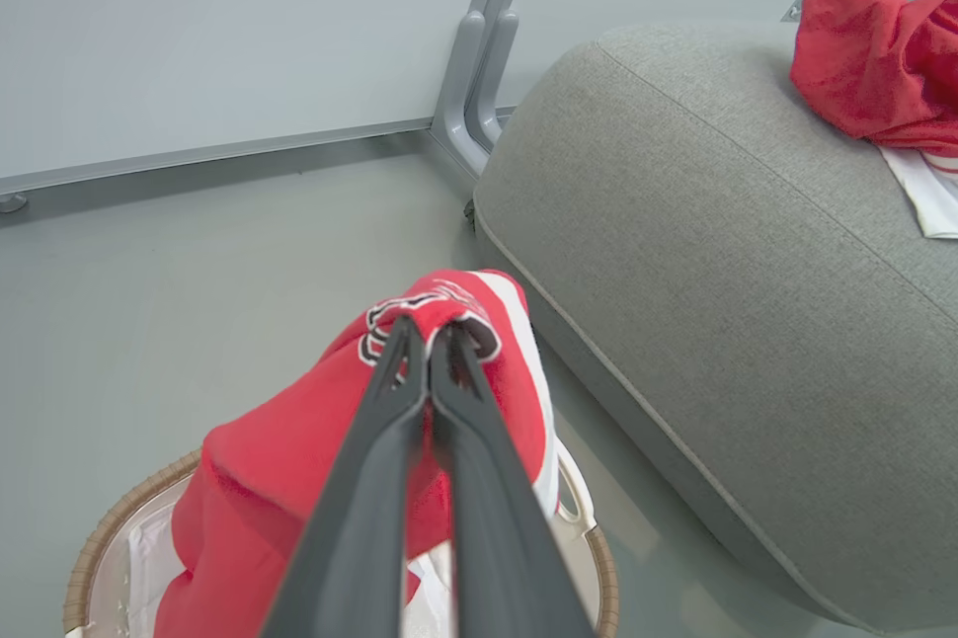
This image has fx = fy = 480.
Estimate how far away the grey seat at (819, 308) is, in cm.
39.2
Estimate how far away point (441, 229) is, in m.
0.703
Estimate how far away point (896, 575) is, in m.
0.324
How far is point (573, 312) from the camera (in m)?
0.483
